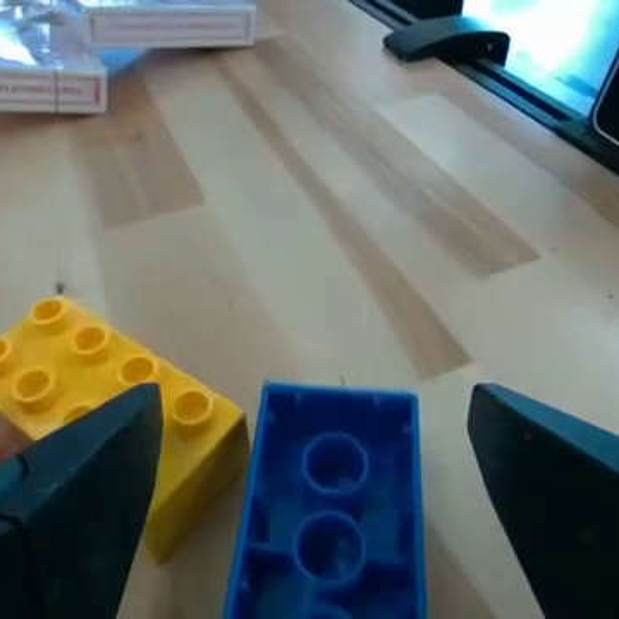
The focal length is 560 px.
### If you scanned the image starting at its left edge, which would you reach last, the blue brick near (329, 540) or the yellow brick near (47, 370)? Answer in JSON.
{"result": "the blue brick"}

### Which side edge, right or left, could the yellow brick near (47, 370) reach with the shorter sideways trip? Answer in JSON.
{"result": "left"}

### Using the usual image convention with the origin at the top-left corner, which has a greater row index: the yellow brick near (47, 370) or the blue brick near (329, 540)? Answer in JSON.
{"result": "the blue brick"}

